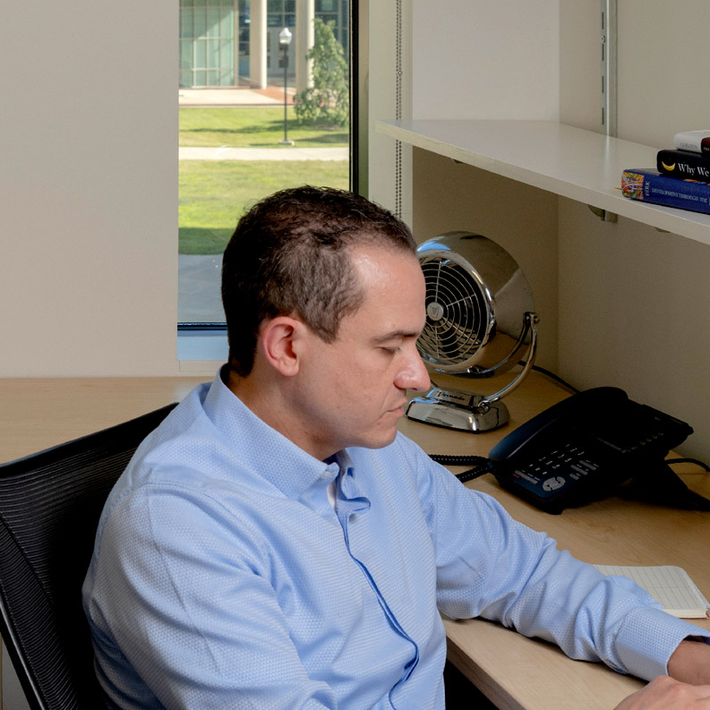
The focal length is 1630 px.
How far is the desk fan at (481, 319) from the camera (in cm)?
274.4
